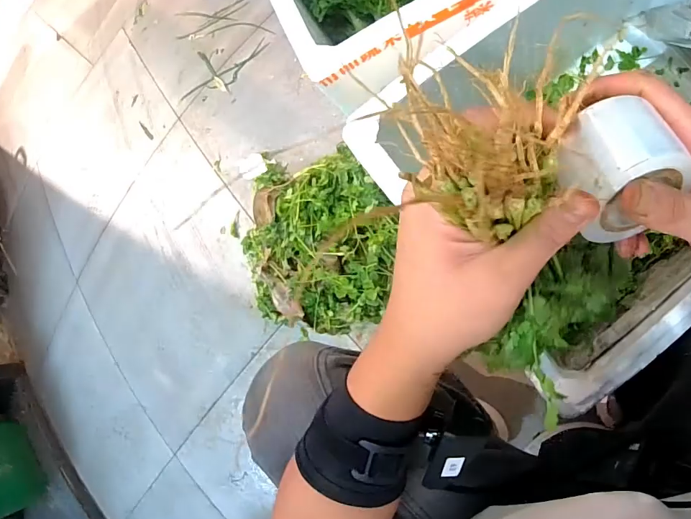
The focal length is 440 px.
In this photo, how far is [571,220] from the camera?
16.1 cm

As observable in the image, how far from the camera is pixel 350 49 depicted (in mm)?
542

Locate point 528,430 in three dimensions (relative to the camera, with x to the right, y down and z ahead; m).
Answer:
(0.296, 0.294, 0.661)

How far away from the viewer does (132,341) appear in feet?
3.297

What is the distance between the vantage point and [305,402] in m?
0.324

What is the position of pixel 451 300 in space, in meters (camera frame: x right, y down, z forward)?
(0.049, 0.019, 0.203)

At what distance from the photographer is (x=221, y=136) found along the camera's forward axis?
950 millimetres

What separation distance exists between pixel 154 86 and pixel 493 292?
1.138 meters

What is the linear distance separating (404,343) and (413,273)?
39 millimetres

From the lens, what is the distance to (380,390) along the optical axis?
23.3cm

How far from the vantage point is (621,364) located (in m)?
0.391

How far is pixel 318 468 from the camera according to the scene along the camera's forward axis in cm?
26.6

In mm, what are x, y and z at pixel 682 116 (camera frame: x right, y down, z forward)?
(158, -71, 159)

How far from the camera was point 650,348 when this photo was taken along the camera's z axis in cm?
37.7

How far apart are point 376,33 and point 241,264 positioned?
1.818ft
